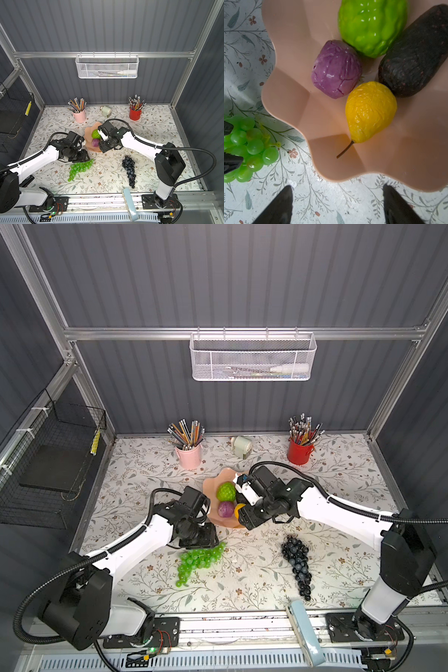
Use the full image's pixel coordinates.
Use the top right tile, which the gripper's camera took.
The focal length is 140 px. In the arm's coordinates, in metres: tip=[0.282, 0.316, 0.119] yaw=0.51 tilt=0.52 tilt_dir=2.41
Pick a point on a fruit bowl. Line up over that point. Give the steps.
Fruit bowl: at (427, 143)
Going straight down, the gripper lands at: (346, 168)
Error right in the image ≈ 0.085 m
Error up in the image ≈ 0.022 m
Image right, in the arm's axes = (cos(yaw), sin(yaw)) = (cos(0.51), sin(0.51)) = (0.873, 0.488)
Image up, in the arm's axes = (-sin(yaw), cos(yaw)) = (-0.488, 0.873)
Move = error right · image right + error up · image up = 0.085 · (0.873, 0.488) + 0.022 · (-0.488, 0.873) = (0.063, 0.061) m
New position = tip + move = (0.282, 0.316) + (0.063, 0.061) = (0.345, 0.377) m
Distance to move = √(0.063² + 0.061²) = 0.088 m
Already lined up (within 0.02 m)? 0.088 ≥ 0.02, so no
